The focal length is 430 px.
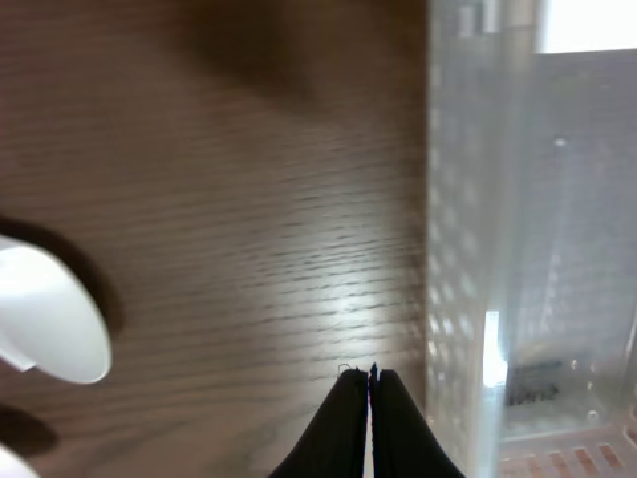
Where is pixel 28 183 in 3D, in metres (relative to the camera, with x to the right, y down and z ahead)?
(-0.102, -0.019, 0.162)

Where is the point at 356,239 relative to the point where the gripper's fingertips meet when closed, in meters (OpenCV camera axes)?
(0.006, -0.034, 0.079)

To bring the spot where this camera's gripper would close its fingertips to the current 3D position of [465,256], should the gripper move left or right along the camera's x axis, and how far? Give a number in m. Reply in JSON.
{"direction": "right", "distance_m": 0.052}

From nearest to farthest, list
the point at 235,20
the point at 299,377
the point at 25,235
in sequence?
1. the point at 235,20
2. the point at 25,235
3. the point at 299,377

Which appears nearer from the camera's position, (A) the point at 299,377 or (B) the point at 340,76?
(B) the point at 340,76

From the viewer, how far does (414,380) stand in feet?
0.66

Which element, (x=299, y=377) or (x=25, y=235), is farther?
(x=299, y=377)

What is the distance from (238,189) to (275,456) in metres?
0.14

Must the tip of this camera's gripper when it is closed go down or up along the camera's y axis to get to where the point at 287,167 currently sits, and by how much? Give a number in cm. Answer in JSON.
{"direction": "up", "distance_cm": 6.0}

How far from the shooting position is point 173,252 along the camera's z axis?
0.17m

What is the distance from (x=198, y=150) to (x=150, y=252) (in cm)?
4.5

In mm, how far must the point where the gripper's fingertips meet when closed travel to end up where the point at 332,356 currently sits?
101

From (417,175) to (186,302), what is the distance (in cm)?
10.6

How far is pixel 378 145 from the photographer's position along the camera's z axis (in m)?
0.16

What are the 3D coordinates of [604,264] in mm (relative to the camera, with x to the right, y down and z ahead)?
(127, 12, 178)

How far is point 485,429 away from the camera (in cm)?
20.7

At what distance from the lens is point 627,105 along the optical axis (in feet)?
0.50

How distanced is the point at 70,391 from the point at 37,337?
0.120 ft

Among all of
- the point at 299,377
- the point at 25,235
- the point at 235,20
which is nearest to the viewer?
the point at 235,20

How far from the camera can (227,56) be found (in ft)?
0.49

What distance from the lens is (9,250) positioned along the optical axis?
0.16 meters

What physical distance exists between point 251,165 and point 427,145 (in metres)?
0.07

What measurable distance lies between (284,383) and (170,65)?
5.40 inches

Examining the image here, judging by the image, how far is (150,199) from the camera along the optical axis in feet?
0.54

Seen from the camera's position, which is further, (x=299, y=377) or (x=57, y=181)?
(x=299, y=377)

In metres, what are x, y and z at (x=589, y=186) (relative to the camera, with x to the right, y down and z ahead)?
(0.111, -0.021, 0.165)

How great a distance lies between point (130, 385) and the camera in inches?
7.70
